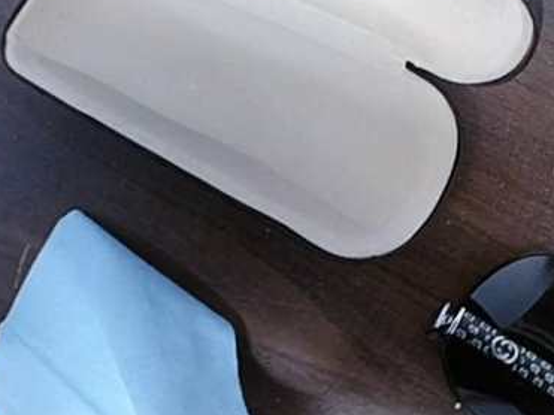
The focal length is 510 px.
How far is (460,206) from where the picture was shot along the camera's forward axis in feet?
0.481

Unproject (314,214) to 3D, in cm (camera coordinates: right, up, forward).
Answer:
(1.0, -0.2, 13.7)

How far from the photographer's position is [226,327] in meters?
0.155

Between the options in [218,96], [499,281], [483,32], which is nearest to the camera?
[483,32]

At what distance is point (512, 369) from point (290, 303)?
69 millimetres

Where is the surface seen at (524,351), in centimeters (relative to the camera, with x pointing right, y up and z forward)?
(6.7, -3.6, 12.0)

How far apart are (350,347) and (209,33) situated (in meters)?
0.111

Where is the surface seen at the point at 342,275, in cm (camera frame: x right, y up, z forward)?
(2.0, -2.0, 15.1)

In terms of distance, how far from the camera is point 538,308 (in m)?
0.128

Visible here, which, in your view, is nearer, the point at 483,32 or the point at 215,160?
the point at 483,32

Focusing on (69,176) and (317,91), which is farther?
(69,176)

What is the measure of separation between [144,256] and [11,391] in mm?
81

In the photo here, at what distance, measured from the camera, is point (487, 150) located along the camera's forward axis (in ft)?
0.481

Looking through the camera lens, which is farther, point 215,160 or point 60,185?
point 60,185

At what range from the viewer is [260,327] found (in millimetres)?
155

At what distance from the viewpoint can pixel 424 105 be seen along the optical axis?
0.138 metres

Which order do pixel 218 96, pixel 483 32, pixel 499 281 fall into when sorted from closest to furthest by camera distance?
1. pixel 483 32
2. pixel 499 281
3. pixel 218 96

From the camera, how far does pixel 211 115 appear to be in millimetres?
158

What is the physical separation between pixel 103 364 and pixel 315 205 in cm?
9.2

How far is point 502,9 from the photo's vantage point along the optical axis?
0.309 feet

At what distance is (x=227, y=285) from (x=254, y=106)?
0.057 m

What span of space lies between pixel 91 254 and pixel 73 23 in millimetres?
83

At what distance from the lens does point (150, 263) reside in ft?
0.538
